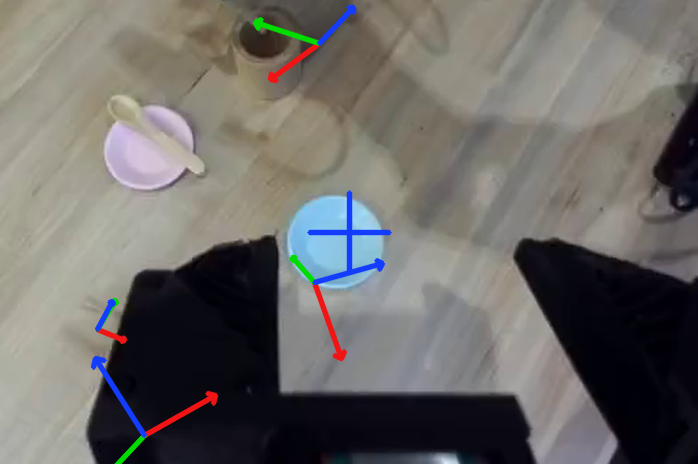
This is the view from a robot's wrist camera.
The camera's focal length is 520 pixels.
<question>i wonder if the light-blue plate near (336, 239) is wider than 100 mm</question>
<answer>No</answer>
